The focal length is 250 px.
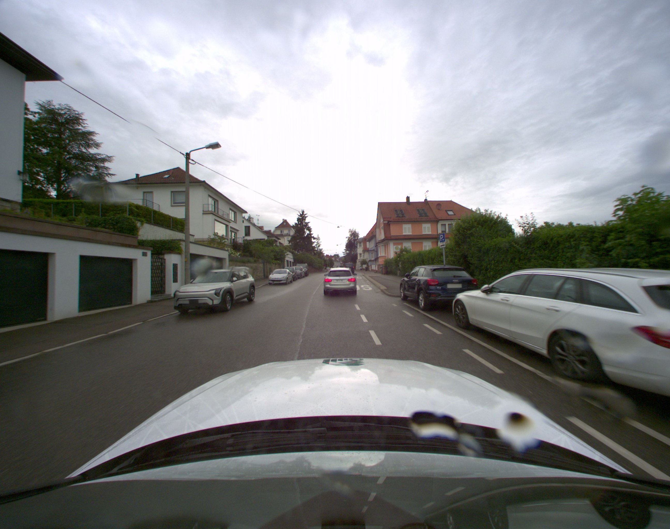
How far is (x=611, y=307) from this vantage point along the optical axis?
2.89 m

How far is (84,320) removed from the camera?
7.80 metres

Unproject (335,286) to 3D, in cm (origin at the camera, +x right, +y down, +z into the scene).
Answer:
(-20, 112, 1232)

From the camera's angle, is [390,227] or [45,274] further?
[390,227]

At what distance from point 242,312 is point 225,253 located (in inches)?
518

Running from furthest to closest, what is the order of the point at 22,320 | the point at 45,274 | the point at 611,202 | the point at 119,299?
the point at 119,299 → the point at 45,274 → the point at 22,320 → the point at 611,202

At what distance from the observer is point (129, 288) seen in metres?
10.8

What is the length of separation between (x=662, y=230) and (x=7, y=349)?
1369 cm

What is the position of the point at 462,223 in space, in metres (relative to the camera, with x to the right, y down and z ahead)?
(6.06, -1.91, 12.39)

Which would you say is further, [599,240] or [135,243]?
[135,243]

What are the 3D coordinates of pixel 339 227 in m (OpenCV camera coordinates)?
(-0.02, -6.01, 42.78)

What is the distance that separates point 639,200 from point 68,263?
54.5ft

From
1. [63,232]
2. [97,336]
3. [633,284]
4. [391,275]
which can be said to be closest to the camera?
[633,284]

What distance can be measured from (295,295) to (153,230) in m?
10.7

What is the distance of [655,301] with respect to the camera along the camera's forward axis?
2.54 metres

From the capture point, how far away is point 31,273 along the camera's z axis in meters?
7.36

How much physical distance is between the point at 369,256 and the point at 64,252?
180 ft

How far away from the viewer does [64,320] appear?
7692 millimetres

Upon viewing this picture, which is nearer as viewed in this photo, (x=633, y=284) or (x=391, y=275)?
(x=633, y=284)

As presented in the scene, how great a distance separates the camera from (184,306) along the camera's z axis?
28.5 feet

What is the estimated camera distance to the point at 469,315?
5619mm

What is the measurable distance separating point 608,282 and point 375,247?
179 feet

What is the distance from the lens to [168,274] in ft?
43.8
